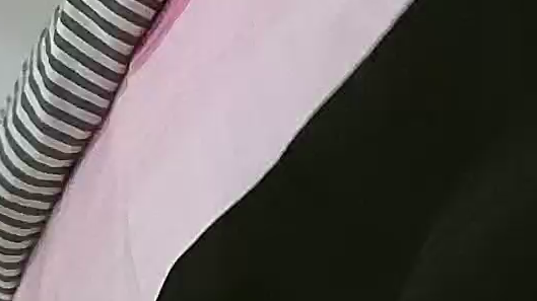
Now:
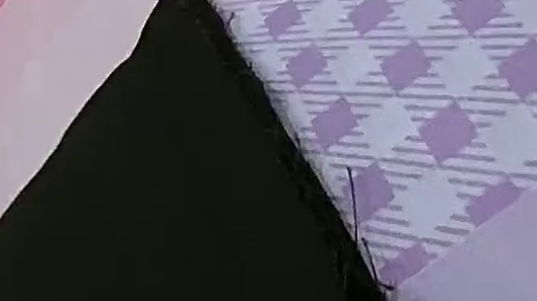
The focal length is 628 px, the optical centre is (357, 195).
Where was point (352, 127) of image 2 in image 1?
out of view
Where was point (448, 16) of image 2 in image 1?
out of view
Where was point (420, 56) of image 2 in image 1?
out of view
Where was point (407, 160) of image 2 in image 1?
out of view
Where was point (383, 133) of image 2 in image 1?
out of view
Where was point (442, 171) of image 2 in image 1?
out of view
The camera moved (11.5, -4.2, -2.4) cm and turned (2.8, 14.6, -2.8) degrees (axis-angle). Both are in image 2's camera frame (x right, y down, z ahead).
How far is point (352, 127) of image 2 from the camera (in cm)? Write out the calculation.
In image 1: out of view, so can't triangulate
Estimated depth ≈ 16.7 cm
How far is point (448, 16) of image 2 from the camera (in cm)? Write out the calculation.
In image 1: out of view, so can't triangulate
Estimated depth ≈ 16.4 cm
